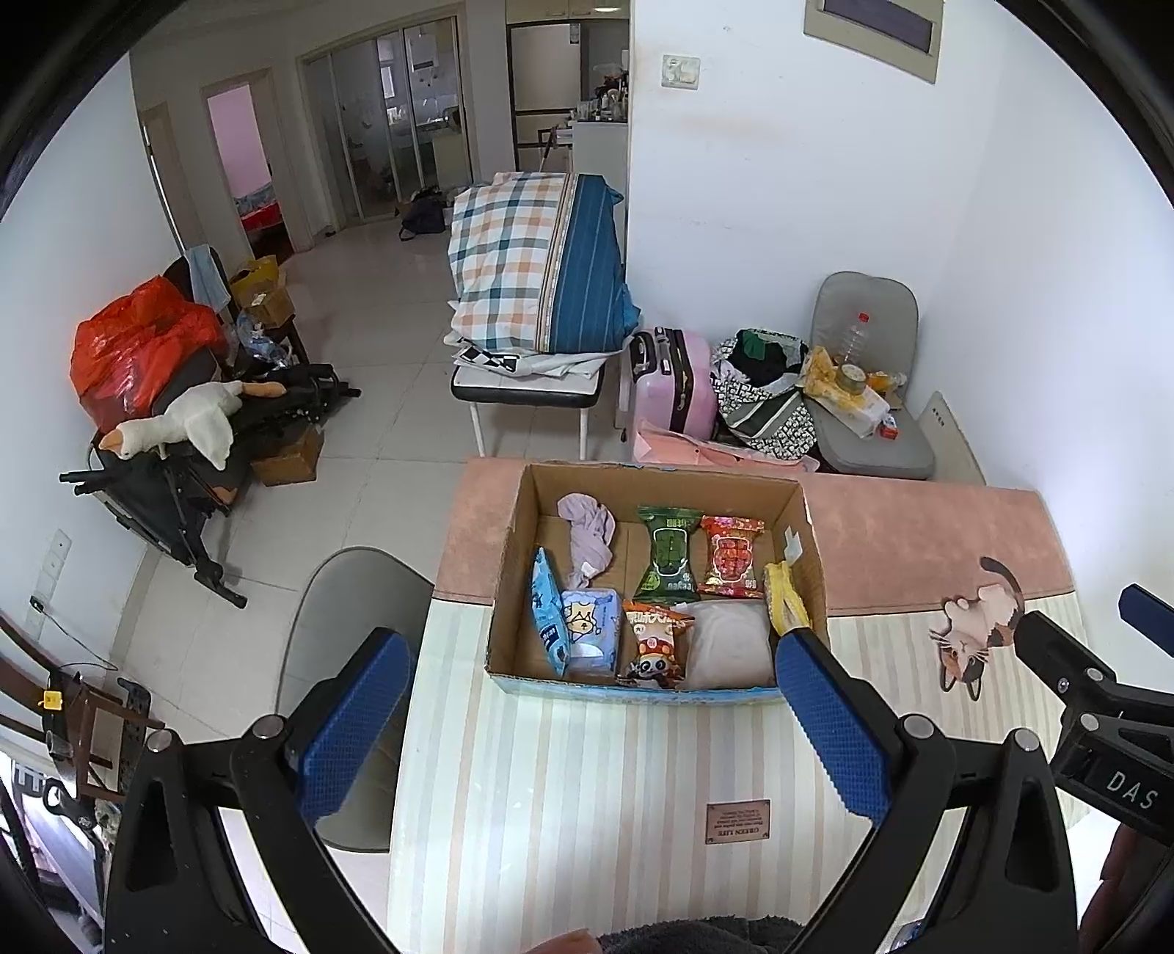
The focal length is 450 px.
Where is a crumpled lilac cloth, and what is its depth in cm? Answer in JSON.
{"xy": [588, 536], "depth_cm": 52.9}
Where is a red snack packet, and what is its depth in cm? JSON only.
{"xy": [731, 556], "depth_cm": 52.3}
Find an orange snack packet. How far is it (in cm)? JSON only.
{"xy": [654, 643], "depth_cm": 46.1}
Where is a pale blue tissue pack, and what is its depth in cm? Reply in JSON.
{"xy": [588, 633], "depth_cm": 47.7}
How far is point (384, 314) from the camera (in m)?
2.33
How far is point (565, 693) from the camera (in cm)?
42.3
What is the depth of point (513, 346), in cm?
117.7
